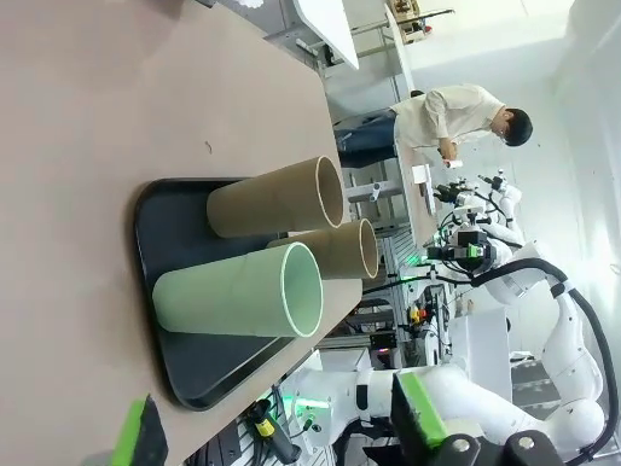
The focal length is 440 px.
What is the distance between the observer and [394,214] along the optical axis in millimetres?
4454

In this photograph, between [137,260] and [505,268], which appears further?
[505,268]

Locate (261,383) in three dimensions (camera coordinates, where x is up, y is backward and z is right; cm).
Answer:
(-21.3, -59.2, -6.7)

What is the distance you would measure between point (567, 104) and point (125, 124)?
5.206 meters

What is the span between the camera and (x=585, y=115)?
387.2cm

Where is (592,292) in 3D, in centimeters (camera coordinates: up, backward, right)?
(-70.4, -436.0, 330.8)

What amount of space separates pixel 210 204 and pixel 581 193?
5.070m

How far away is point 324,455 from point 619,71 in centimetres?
377.0

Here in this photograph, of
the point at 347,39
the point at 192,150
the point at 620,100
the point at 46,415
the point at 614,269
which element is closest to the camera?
the point at 46,415

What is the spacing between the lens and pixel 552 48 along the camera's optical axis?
11.719 feet

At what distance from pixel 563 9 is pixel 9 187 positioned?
15.846ft

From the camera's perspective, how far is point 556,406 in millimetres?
4070

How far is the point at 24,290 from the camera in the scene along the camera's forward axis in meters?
0.292

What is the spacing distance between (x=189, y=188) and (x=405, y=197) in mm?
1843

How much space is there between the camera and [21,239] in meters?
0.295

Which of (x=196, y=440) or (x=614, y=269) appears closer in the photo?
(x=196, y=440)

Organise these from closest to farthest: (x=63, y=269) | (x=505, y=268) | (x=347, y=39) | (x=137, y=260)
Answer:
(x=63, y=269)
(x=137, y=260)
(x=505, y=268)
(x=347, y=39)

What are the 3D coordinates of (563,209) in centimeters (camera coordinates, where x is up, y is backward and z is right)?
(26.2, -453.7, 296.5)

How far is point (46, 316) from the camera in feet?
1.006

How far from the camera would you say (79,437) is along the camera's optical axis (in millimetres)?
310

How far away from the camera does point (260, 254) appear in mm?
387

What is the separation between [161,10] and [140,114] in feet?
0.551

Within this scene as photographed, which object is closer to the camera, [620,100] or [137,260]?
[137,260]
